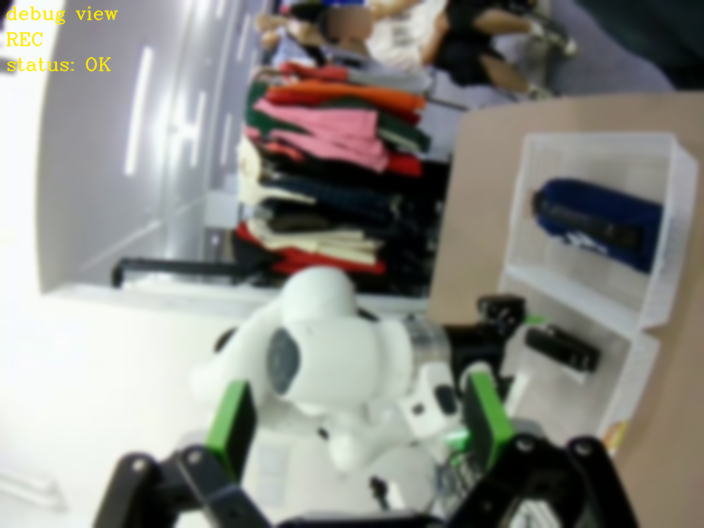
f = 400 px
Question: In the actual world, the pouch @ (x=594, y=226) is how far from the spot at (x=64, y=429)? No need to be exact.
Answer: Close to 269 cm.

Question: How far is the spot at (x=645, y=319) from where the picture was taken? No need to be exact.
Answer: About 33 cm from the camera.

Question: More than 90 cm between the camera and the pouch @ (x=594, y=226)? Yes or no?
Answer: no

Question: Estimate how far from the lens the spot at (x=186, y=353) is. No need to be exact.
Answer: Maybe 186 cm.

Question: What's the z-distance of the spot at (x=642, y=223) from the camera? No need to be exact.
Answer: 34 cm or so.

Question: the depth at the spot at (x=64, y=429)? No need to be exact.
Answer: The depth is 183 cm.

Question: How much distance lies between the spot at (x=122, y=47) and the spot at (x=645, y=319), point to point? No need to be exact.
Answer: It comes to 339 cm.

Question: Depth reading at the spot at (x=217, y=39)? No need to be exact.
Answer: Roughly 479 cm.

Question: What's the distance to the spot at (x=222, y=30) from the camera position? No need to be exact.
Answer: About 489 cm.

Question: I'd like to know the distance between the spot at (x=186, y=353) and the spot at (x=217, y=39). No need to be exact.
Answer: They're about 487 cm apart.

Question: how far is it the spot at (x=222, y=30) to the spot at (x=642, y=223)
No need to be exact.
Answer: The distance is about 615 cm.

